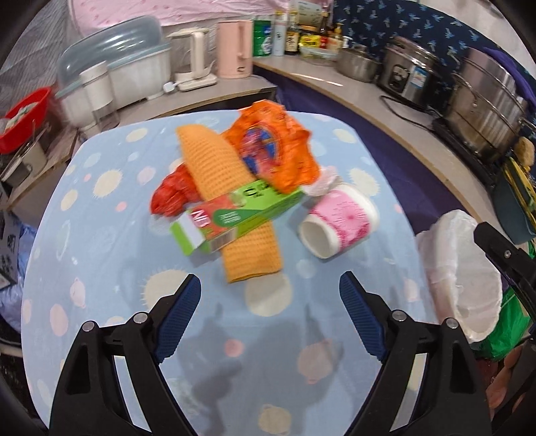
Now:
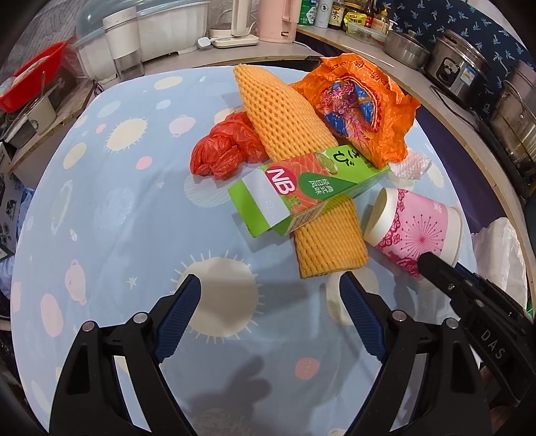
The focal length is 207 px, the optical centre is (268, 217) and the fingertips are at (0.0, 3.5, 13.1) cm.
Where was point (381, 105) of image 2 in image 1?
[280, 143]
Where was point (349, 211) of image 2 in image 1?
[267, 230]
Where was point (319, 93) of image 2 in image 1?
[241, 139]
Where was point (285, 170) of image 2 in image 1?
[204, 210]
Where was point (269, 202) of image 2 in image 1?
[192, 233]
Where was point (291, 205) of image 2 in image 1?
[207, 233]
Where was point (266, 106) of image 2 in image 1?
[197, 160]
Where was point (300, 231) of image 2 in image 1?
[225, 249]
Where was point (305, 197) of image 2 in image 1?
[217, 227]
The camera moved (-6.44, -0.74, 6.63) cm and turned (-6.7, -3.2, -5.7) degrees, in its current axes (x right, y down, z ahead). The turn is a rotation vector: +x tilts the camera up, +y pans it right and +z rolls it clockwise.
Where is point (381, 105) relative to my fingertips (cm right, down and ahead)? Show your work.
Match in image 1: (280, 143)
Lens distortion: too large to triangulate
Estimated depth ≈ 14.5 cm
Right of the camera ≈ 10.1 cm
Down from the camera ≈ -10.0 cm
Offset = (right, down, depth) - fingertips = (10.1, -10.0, 14.5) - (0.0, 3.5, 13.1) = (10.1, -13.5, 1.4) cm
Is that point where the fingertips would close? no
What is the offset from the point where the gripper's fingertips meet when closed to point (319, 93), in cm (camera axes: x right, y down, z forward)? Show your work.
Match in image 1: (241, 139)
Lens distortion: too large to triangulate
Estimated depth ≈ 18.3 cm
Right of the camera ≈ 5.3 cm
Down from the camera ≈ -13.0 cm
Offset = (right, down, depth) - fingertips = (5.3, -13.0, 18.3) - (0.0, 3.5, 13.1) = (5.3, -16.5, 5.2) cm
Is that point where the fingertips would close? no
